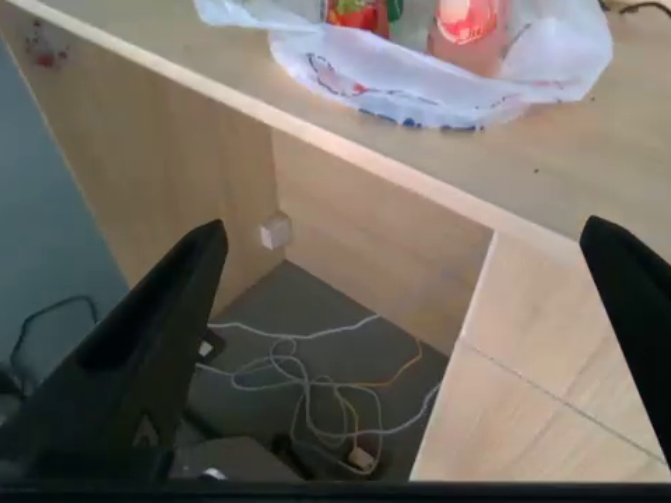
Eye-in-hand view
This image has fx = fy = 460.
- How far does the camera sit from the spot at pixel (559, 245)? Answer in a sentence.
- The range from the camera to the spot at pixel (559, 245) is 0.261 m.
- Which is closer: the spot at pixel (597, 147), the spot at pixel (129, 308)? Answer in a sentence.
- Comparing the spot at pixel (597, 147) and the spot at pixel (129, 308), the smaller distance from the camera belongs to the spot at pixel (129, 308).
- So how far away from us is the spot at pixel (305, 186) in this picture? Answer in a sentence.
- By my estimate, the spot at pixel (305, 186) is 1.213 m from the camera.
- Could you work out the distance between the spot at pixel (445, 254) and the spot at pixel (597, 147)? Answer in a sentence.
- A string stretched from the spot at pixel (445, 254) to the spot at pixel (597, 147) would measure 0.698 m.
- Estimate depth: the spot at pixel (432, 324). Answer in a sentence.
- Relative to the camera, the spot at pixel (432, 324) sits at a depth of 1.175 m.
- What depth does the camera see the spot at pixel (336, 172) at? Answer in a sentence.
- Measured from the camera, the spot at pixel (336, 172) is 1.098 m away.
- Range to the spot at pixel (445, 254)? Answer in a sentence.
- The range from the camera to the spot at pixel (445, 254) is 1.006 m.
